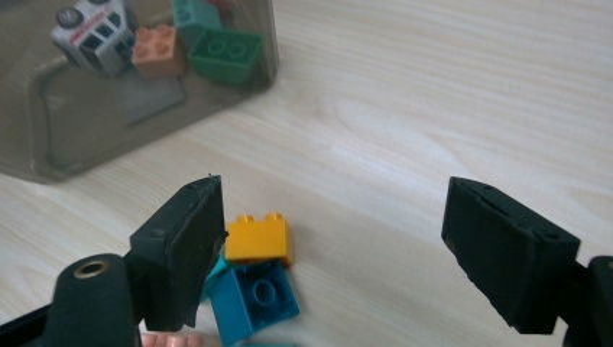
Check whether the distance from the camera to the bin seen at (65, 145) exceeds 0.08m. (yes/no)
Yes
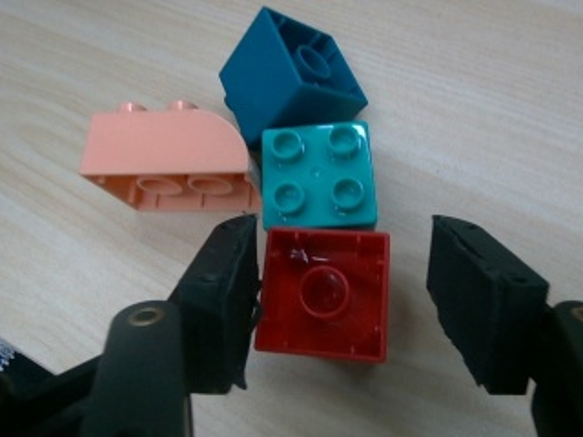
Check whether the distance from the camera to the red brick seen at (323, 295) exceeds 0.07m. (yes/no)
Yes
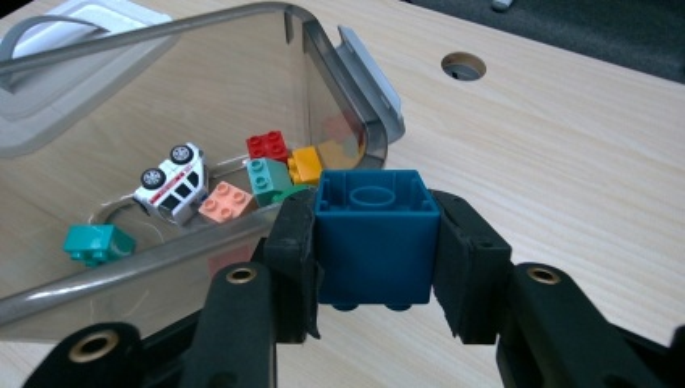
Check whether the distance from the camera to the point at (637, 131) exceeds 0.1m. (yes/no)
Yes
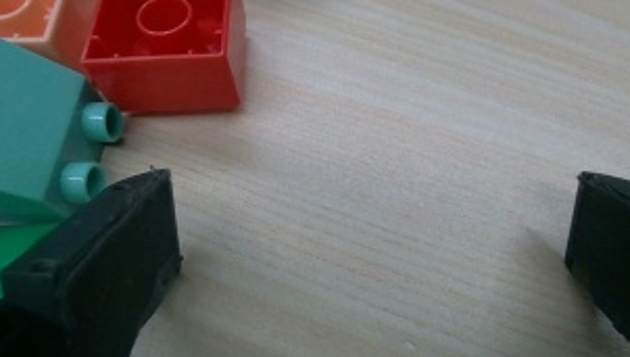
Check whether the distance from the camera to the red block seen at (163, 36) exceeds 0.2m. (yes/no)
No
